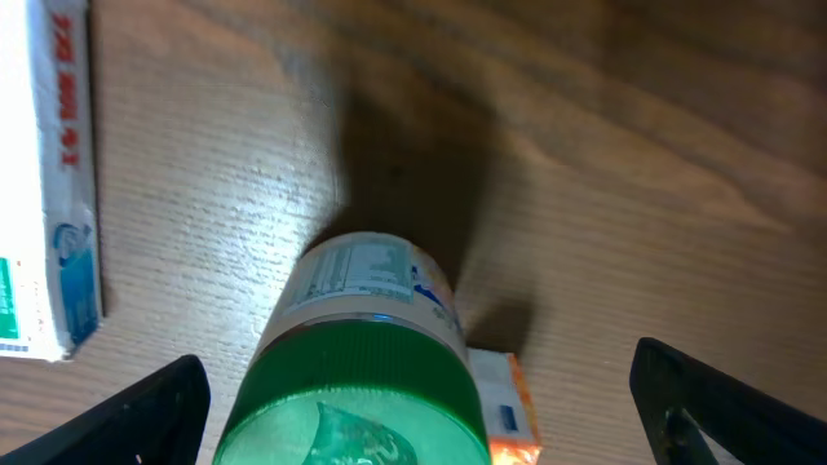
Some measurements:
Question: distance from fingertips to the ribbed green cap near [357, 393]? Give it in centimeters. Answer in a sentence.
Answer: The ribbed green cap near [357, 393] sits 1.4 centimeters from the gripper's fingertips.

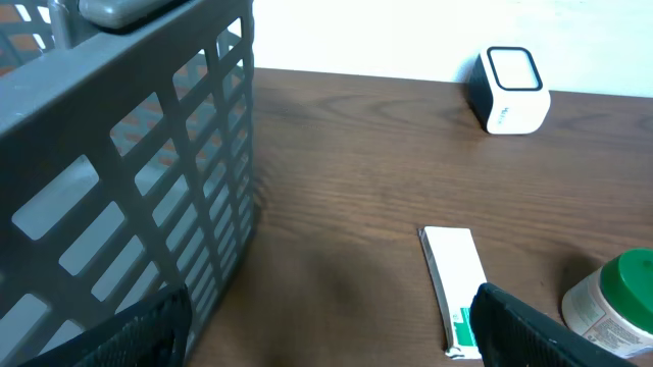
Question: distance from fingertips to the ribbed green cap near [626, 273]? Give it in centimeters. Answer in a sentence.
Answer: The ribbed green cap near [626, 273] sits 28.5 centimeters from the gripper's fingertips.

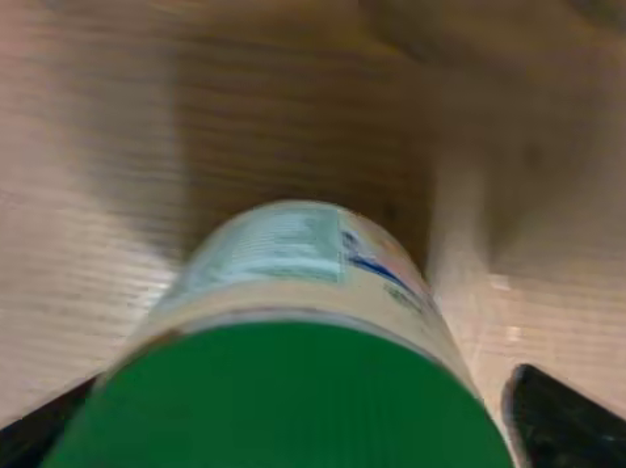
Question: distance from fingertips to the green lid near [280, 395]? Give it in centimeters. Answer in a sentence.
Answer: The green lid near [280, 395] sits 4.8 centimeters from the gripper's fingertips.

